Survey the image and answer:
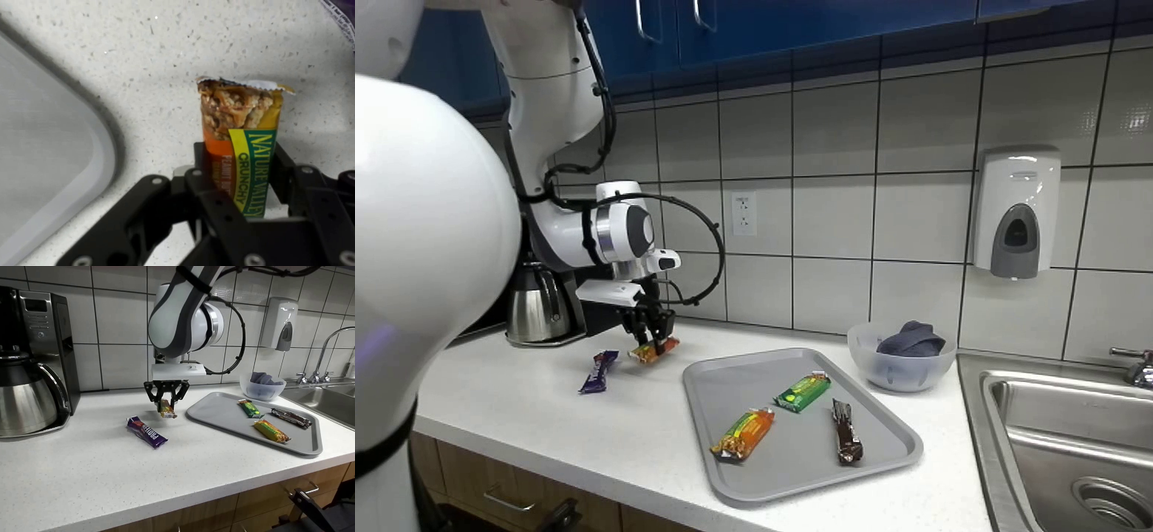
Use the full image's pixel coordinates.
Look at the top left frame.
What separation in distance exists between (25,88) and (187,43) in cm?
11.6

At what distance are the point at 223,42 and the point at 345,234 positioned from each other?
0.132 m

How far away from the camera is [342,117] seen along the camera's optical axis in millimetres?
198

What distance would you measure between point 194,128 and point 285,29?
0.300 ft

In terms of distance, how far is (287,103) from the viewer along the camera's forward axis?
194mm

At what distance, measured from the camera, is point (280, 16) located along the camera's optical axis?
165 millimetres

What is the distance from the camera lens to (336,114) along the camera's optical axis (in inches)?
7.75

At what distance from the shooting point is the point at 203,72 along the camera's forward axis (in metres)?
0.184

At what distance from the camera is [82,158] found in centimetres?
21.9

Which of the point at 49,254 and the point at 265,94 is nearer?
the point at 265,94

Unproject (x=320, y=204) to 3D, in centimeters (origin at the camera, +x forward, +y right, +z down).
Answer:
(9.1, 4.9, 2.5)

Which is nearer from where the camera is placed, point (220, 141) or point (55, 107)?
point (220, 141)

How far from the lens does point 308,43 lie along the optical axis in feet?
0.565

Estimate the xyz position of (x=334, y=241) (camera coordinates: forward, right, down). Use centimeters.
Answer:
(7.5, 4.4, 3.0)

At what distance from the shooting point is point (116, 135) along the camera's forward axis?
21.1 centimetres

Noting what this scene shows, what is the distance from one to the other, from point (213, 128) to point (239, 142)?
0.015 metres

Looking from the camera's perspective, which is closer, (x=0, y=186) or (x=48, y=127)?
(x=48, y=127)

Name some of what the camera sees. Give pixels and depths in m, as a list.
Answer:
- Nature Valley crunchy bar (244, 122): 0.133 m
